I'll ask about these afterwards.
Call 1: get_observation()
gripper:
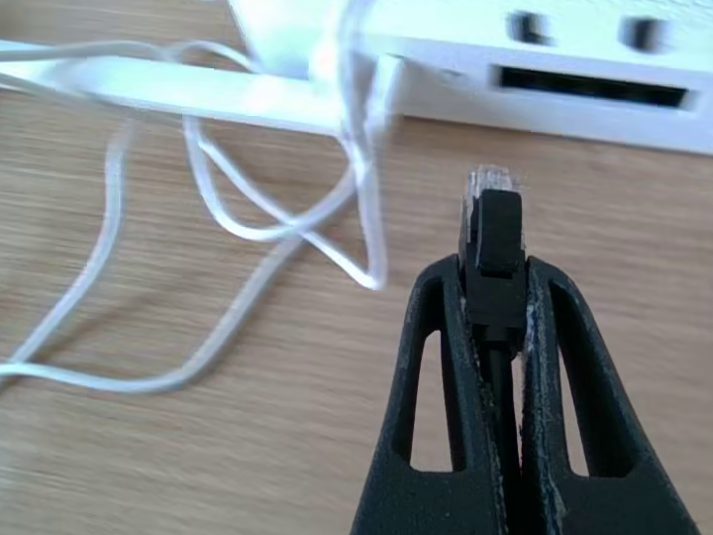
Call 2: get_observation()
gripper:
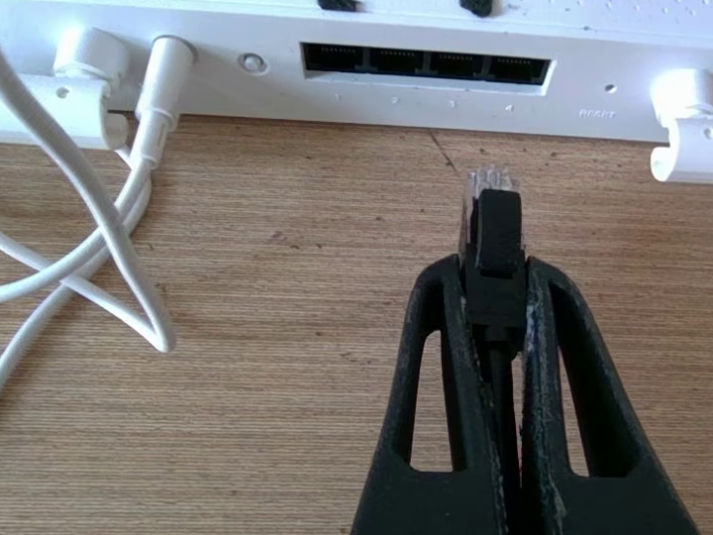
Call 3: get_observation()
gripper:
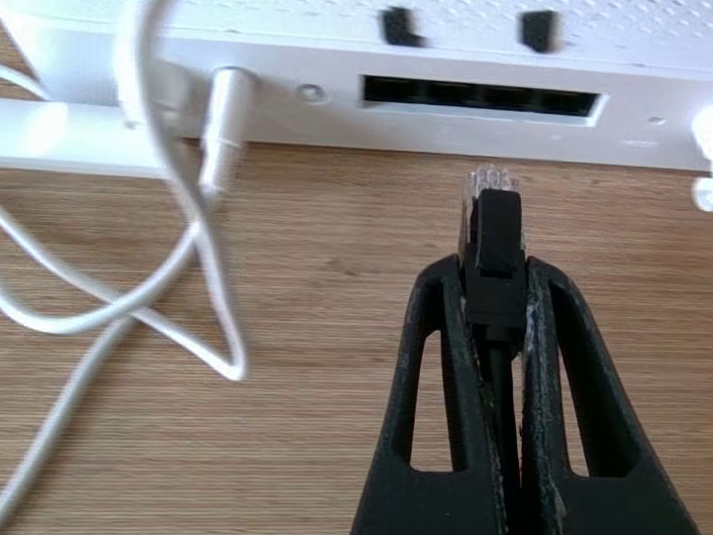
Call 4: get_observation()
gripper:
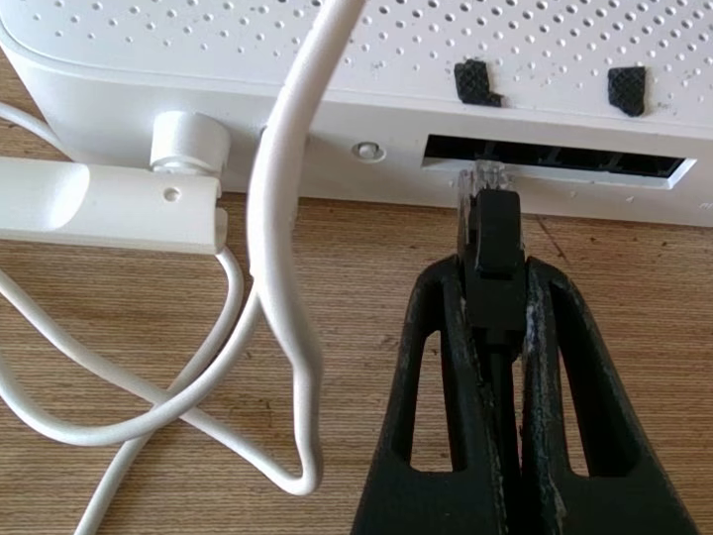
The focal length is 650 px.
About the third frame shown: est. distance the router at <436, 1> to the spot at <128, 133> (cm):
7.5
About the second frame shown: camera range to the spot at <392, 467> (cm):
8.1
